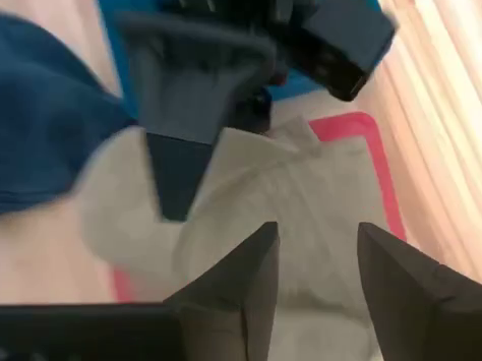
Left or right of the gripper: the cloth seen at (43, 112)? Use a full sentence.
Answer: From the hand's current position, the cloth seen at (43, 112) is to the left.
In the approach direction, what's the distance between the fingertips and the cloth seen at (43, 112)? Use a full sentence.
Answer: Along where the gripper points, the separation between its tips and the cloth seen at (43, 112) is 21.0 cm.
